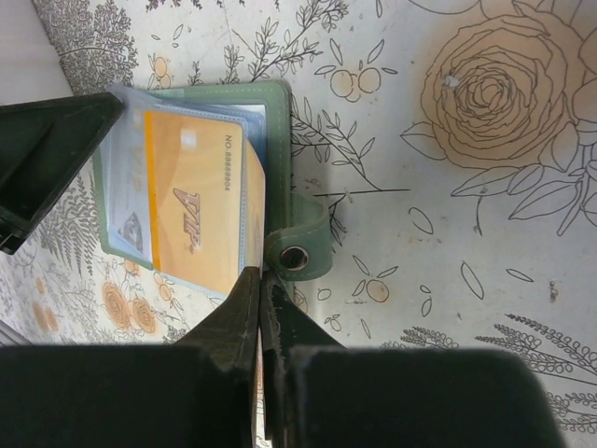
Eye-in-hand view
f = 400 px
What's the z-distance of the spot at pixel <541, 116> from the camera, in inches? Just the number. 4.4
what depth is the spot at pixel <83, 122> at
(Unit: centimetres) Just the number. 20.3
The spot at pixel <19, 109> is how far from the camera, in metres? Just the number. 0.186
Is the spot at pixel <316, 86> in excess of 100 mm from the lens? yes
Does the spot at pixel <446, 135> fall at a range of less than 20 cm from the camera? yes
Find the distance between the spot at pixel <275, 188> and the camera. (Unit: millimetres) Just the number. 170
